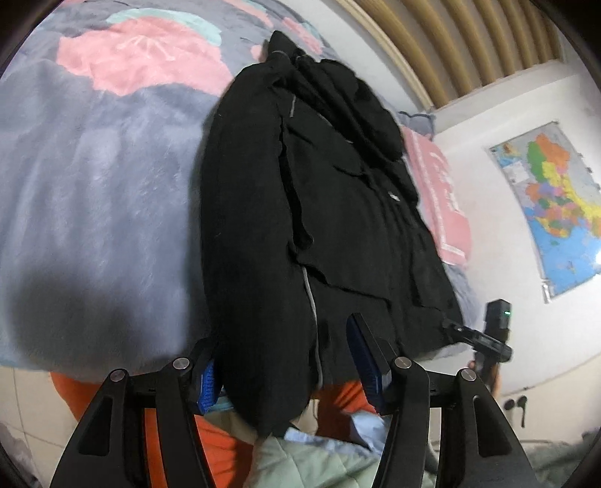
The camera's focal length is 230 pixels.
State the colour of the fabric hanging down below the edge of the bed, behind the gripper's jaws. The fabric is orange.
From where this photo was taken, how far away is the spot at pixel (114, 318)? 6.8 centimeters
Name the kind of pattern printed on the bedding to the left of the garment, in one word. Floral
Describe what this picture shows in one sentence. A black garment lies on a bed with patterned bedding, seen between the black jaws of a gripper, with another gripper at the right and a colourful map on the wall.
